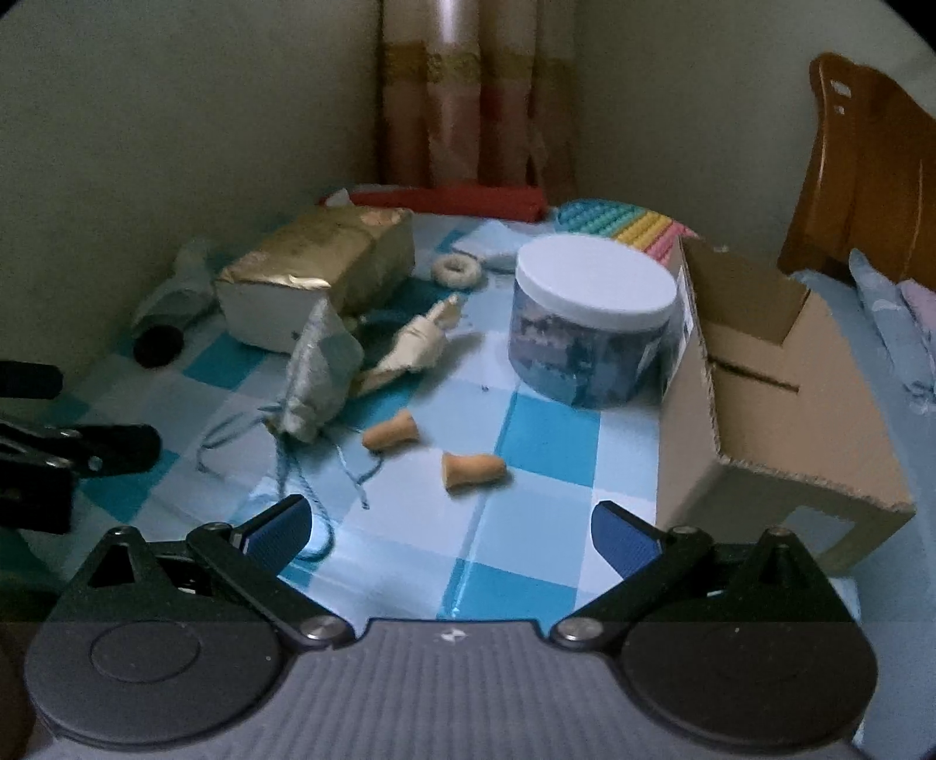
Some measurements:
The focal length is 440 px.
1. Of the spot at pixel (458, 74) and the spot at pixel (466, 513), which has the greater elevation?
The spot at pixel (458, 74)
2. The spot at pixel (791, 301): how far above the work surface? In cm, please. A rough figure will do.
5 centimeters
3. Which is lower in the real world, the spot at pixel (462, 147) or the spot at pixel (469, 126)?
The spot at pixel (462, 147)
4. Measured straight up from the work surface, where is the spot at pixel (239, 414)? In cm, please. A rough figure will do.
0 centimeters
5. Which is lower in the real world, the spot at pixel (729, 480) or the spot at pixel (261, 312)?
The spot at pixel (261, 312)
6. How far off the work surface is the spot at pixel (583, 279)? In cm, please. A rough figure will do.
7 centimeters
